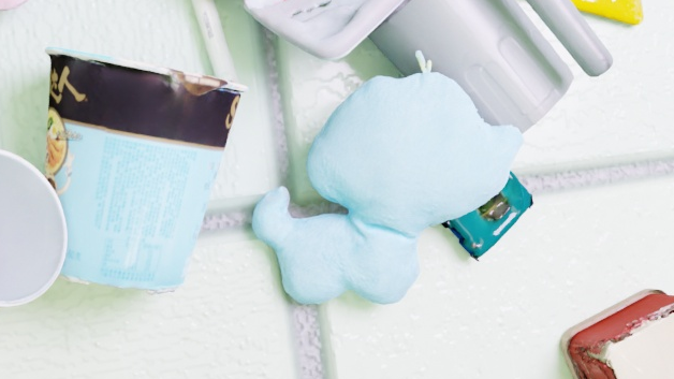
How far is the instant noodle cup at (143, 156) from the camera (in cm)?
54.3
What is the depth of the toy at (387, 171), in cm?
58.0
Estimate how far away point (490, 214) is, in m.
0.617
